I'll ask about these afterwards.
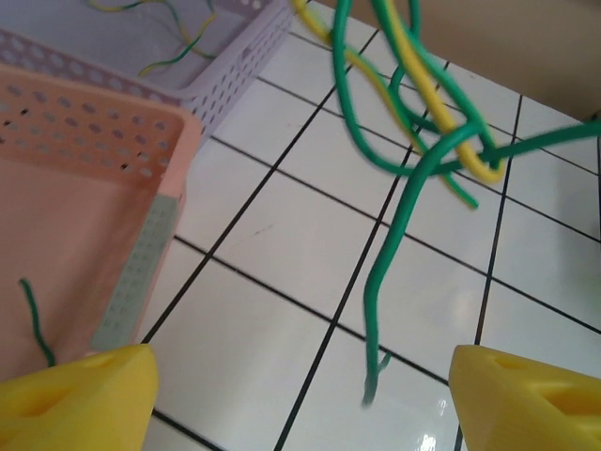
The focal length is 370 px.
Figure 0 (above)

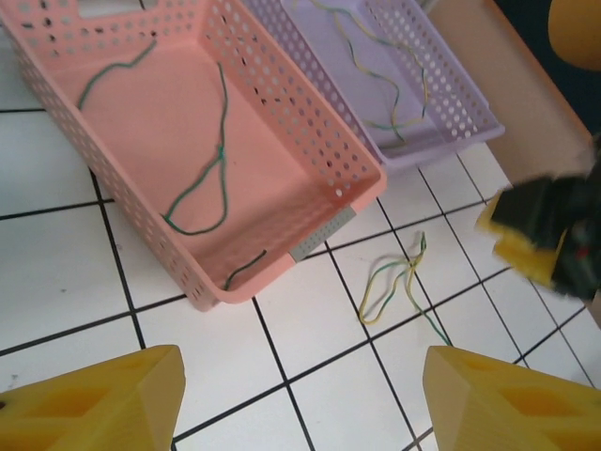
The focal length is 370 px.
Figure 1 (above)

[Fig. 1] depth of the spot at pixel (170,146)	365 mm
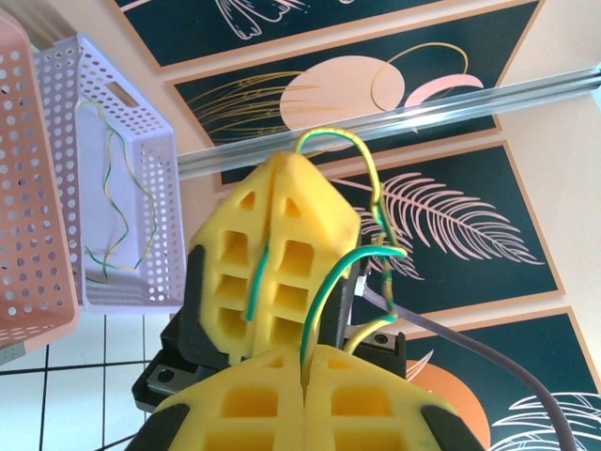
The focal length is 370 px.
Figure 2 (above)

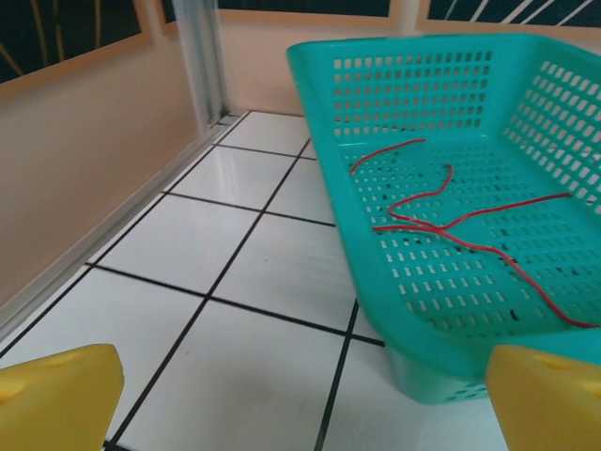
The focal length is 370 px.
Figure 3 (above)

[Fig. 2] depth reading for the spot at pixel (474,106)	786 mm
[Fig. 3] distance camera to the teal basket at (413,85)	388 mm
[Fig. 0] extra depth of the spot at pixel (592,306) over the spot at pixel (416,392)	65 mm
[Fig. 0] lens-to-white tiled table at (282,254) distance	277 mm
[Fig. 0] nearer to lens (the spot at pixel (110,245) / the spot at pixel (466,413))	The spot at pixel (466,413)
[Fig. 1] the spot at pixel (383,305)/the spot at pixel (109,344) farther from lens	The spot at pixel (383,305)
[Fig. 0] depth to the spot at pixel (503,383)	72 mm
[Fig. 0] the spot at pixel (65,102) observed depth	225 mm
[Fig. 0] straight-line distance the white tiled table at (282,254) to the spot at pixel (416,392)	129 mm
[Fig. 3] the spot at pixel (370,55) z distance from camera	367 mm
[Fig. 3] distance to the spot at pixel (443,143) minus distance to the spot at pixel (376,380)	202 mm
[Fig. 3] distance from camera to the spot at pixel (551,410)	72 mm
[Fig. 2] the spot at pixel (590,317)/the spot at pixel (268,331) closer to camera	The spot at pixel (268,331)
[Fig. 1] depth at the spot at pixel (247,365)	312 mm
